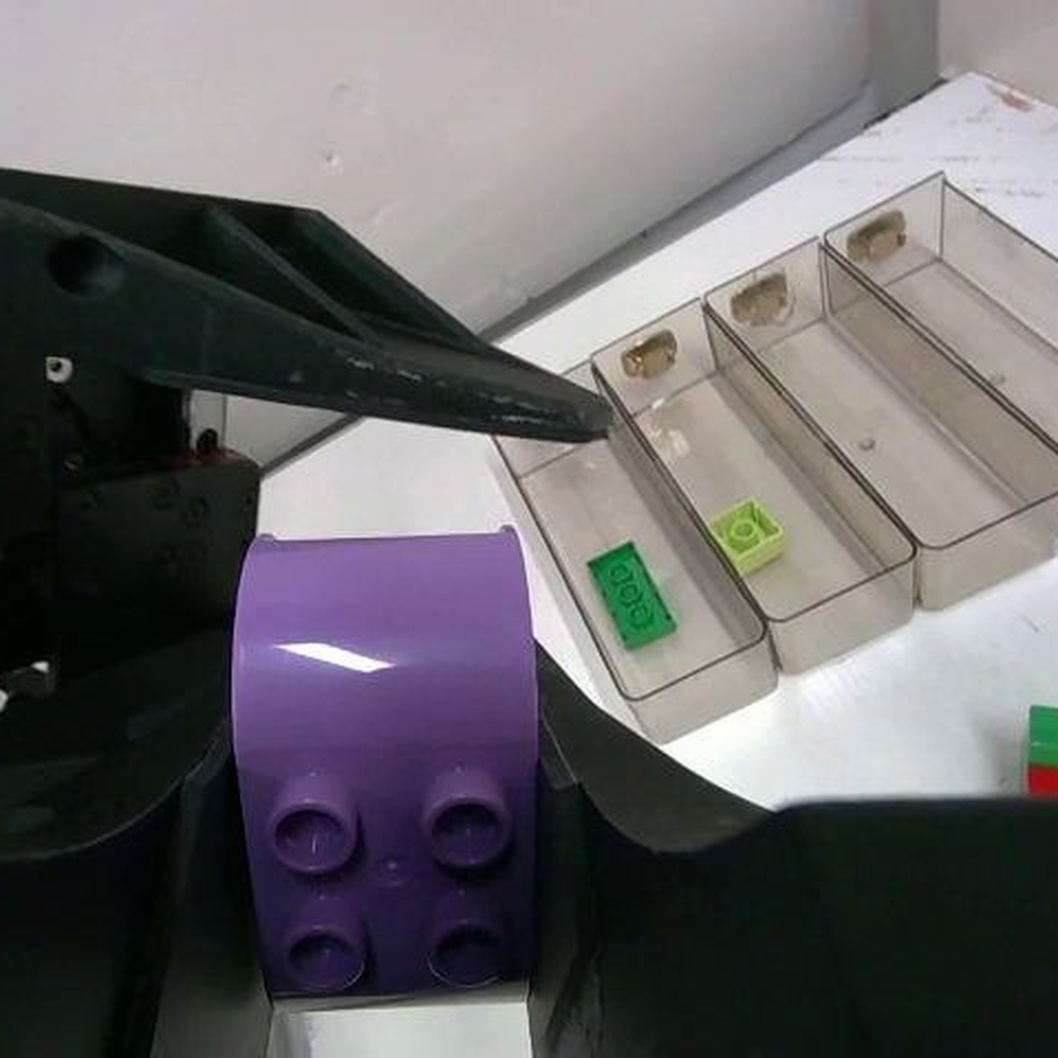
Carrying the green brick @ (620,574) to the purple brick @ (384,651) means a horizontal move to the left in the frame.
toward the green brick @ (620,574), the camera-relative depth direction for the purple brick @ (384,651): farther
